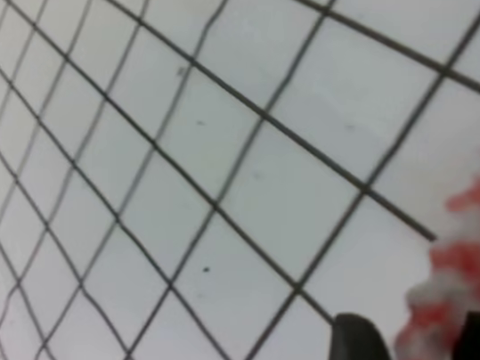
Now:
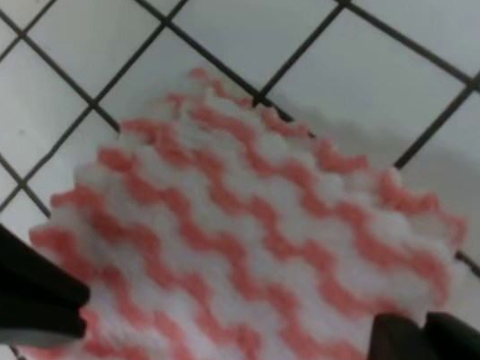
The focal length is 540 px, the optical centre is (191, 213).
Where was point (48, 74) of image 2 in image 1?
[370, 52]
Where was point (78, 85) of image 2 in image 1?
[415, 56]
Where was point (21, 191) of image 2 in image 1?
[362, 196]
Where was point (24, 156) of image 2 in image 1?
[358, 155]
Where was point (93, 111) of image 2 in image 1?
[443, 83]
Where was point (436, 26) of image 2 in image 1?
out of view
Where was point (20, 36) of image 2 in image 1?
[324, 19]
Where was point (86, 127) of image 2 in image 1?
[438, 105]
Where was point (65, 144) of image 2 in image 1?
[411, 131]
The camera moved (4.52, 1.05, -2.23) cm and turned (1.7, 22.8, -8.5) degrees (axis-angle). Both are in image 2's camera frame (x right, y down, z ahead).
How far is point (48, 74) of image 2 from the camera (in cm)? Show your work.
Match in image 1: (370, 52)
Lens distortion: small
With the camera's turn undone = (370, 52) rotated by (-1.7, -22.8, 8.5) degrees = (168, 89)
Parallax in x = 168 - 48 = 120 px
Pixels from centre = 168 - 191 = -23 px
Depth = (focal length * move right - pixels from centre * move ahead) / parallax = (540 * 4.52 - (-23) * (-2.23)) / 120 = (2440.8 - 51.29) / 120 = 2389.51 / 120 = 19.9 cm
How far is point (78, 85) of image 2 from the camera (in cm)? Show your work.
Match in image 1: (415, 56)
Lens distortion: small
With the camera's turn undone = (415, 56) rotated by (-1.7, -22.8, 8.5) degrees = (206, 102)
Parallax in x = 206 - 78 = 128 px
Pixels from centre = 206 - 191 = 15 px
Depth = (focal length * move right - pixels from centre * move ahead) / parallax = (540 * 4.52 - 15 * (-2.23)) / 128 = (2440.8 - (-33.45)) / 128 = 2474.25 / 128 = 19.3 cm
